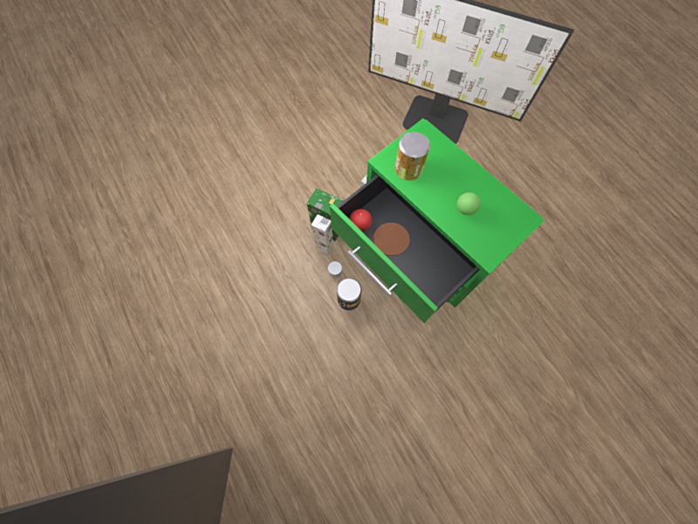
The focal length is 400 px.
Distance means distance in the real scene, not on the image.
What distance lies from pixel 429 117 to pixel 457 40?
34.4 cm

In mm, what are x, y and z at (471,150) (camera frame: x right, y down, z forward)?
(455, -413, 1497)

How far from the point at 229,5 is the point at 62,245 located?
1.220 m

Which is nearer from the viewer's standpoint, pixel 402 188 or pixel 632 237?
pixel 402 188

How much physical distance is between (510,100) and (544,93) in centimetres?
38.1

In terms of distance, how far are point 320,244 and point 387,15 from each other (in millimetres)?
732

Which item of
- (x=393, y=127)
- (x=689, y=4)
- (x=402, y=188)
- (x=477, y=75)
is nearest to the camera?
(x=402, y=188)

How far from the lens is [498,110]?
1381mm

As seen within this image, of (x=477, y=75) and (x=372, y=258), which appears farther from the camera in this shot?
(x=477, y=75)

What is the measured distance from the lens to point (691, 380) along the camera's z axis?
3.963 ft

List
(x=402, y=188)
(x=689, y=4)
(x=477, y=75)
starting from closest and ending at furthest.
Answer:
(x=402, y=188) < (x=477, y=75) < (x=689, y=4)

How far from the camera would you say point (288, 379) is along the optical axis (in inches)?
47.46

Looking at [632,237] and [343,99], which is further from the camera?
[343,99]

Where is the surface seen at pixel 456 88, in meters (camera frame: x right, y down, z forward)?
(0.366, -0.588, 1.371)

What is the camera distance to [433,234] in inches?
46.43

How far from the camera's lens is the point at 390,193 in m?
1.228

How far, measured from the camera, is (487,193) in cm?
105.0

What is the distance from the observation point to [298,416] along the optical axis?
1169mm

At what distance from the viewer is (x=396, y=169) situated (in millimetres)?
1053

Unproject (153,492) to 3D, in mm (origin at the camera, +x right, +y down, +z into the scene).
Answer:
(-328, 387, 677)

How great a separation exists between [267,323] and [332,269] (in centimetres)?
26.6

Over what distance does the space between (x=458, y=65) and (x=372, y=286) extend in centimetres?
75.6

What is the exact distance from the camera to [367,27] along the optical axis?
1.718 meters
